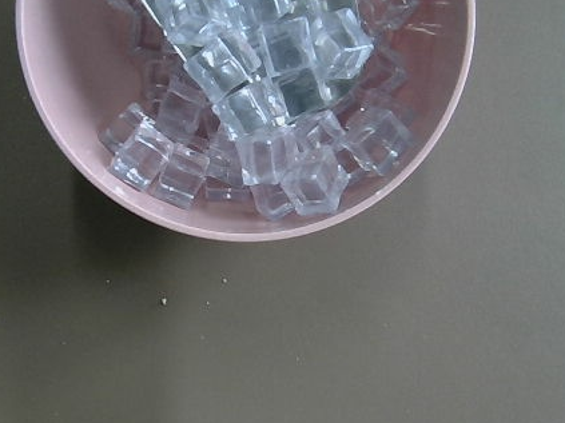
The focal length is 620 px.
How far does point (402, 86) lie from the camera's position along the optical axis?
0.318 meters

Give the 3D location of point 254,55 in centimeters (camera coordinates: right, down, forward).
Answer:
(-1.3, -6.9, 27.5)

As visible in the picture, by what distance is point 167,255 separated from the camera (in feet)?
1.158

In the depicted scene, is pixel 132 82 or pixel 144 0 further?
pixel 132 82

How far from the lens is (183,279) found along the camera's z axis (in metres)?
0.352

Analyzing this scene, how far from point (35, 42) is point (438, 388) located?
278 millimetres

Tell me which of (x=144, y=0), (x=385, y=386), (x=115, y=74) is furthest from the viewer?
(x=385, y=386)

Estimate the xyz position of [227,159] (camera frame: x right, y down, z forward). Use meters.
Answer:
(-0.027, -0.025, 0.300)

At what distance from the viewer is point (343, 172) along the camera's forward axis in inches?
11.18

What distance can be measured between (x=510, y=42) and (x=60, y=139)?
261 millimetres

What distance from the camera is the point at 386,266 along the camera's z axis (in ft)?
1.175

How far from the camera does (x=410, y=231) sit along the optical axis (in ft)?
1.181

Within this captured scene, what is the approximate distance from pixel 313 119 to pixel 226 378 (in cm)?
15.8

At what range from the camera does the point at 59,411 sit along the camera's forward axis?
34.3 centimetres

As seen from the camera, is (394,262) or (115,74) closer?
(115,74)

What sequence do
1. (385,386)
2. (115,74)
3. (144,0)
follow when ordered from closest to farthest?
(144,0)
(115,74)
(385,386)

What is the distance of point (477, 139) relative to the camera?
14.39 inches

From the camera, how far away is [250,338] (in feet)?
1.154

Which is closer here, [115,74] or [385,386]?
[115,74]

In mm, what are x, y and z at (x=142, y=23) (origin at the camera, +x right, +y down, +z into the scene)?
(-75, -101, 330)

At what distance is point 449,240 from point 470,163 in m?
0.046

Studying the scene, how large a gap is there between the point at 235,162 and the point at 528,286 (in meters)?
0.187

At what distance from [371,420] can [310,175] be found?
15.8 centimetres
